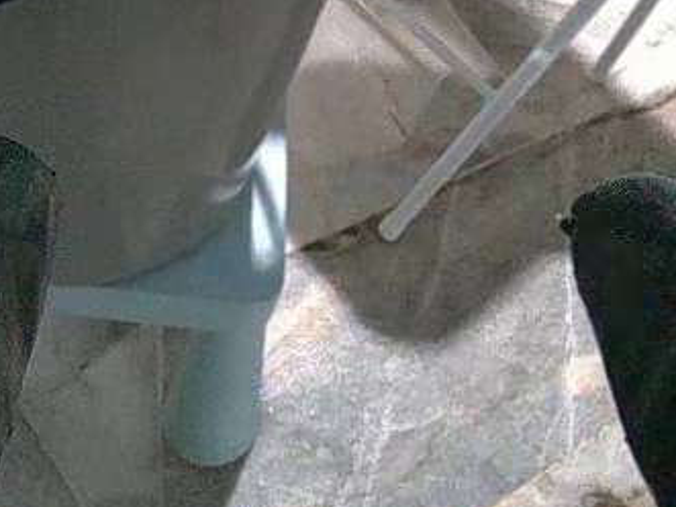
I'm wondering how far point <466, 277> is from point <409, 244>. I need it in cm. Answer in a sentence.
It comes to 7.1 cm.
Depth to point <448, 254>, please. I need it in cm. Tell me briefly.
94.4 cm, roughly.
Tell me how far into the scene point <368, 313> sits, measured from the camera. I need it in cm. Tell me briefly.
About 88.5 cm.
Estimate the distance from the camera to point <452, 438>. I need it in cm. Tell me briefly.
About 84.7 cm from the camera.
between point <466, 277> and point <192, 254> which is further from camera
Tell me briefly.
Farther: point <466, 277>
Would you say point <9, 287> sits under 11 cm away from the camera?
Yes
